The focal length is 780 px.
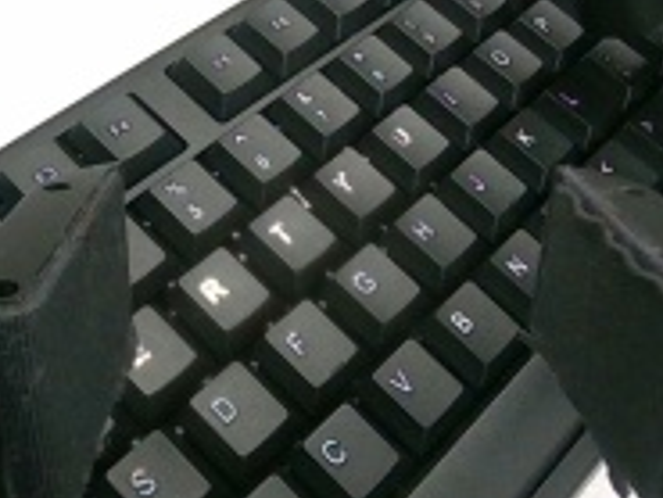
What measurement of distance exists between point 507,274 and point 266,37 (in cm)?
7.6

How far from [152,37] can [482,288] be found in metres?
0.11

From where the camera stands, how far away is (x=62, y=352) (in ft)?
0.28

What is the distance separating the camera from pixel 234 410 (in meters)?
0.14

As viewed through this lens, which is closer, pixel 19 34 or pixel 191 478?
pixel 191 478

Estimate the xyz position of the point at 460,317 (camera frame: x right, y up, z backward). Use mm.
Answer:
(25, -14, -155)

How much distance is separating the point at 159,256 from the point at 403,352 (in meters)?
0.05

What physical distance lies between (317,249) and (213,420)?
1.60 inches

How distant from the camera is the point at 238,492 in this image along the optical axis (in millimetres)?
133

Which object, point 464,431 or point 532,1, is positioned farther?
point 532,1

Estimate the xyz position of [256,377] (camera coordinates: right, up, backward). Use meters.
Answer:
(-0.014, -0.023, -0.140)

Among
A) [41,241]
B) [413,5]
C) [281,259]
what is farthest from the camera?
[413,5]

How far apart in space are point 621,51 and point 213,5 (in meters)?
0.11

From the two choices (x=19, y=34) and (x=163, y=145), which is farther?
(x=19, y=34)

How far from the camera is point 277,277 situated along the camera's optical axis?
0.15m

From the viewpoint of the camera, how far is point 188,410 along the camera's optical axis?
135mm

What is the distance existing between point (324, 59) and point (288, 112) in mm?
20

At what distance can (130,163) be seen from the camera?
0.511 ft

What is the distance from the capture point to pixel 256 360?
0.14 metres

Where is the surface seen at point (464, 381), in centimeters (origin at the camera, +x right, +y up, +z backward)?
(2.5, -2.6, -15.1)

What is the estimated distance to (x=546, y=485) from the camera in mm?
147

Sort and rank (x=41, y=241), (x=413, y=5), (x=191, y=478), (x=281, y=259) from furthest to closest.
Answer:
1. (x=413, y=5)
2. (x=281, y=259)
3. (x=191, y=478)
4. (x=41, y=241)

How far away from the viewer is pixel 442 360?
151 millimetres
